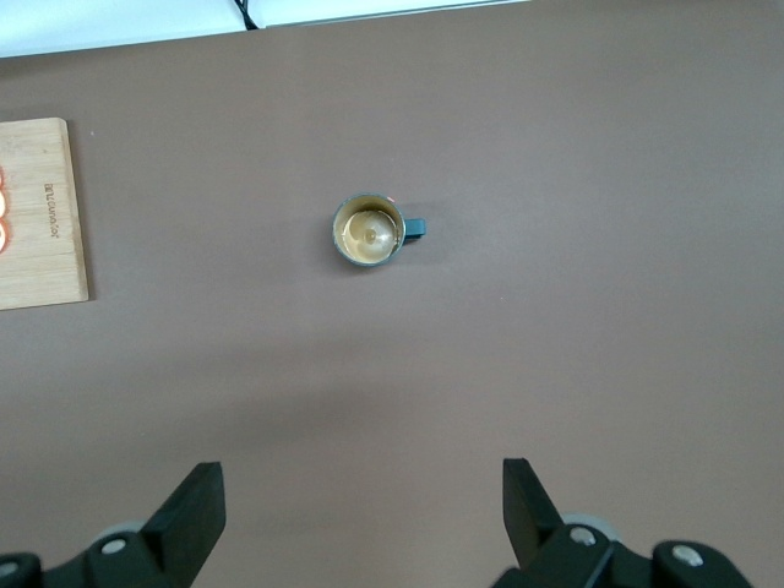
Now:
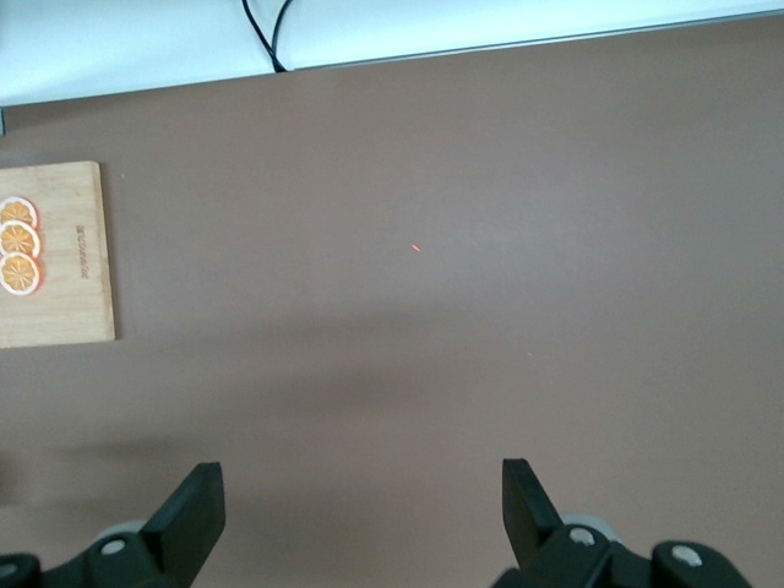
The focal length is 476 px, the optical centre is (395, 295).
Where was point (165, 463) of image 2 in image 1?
[145, 423]
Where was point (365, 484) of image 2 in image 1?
[348, 431]
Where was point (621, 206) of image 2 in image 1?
[580, 155]
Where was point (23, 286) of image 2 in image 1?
out of view
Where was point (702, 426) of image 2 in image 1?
[659, 358]
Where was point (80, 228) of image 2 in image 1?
[48, 186]
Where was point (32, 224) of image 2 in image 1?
out of view
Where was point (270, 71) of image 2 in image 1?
[241, 29]
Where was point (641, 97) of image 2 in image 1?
[594, 54]
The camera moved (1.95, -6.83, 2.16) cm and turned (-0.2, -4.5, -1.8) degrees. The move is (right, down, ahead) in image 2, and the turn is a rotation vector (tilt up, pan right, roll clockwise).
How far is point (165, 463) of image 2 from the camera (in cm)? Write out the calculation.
Same point in image 1: (145, 423)
Lens distortion: small
Corrected for the turn = (145, 423) rotated by (0.2, 4.5, 1.8) degrees = (187, 409)
Disparity in y = 409 - 463 = -54 px
Pixels from centre = 409 - 295 = 114 px
Depth = (focal length × move down - pixels from centre × move ahead) / disparity = (476 × (-6.83) - 114 × 2.16) / (-54) = (-3251.08 - 246.24) / (-54) = -3497.32 / (-54) = 64.8 cm
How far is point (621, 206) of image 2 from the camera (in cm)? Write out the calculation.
Same point in image 1: (580, 155)
Lens distortion: small
Corrected for the turn = (580, 155) rotated by (0.2, 4.5, 1.8) degrees = (629, 155)
Disparity in y = 155 - 206 = -51 px
Pixels from centre = 155 - 295 = -140 px
Depth = (focal length × move down - pixels from centre × move ahead) / disparity = (476 × (-6.83) - (-140) × 2.16) / (-51) = (-3251.08 - (-302.4)) / (-51) = -2948.68 / (-51) = 57.8 cm
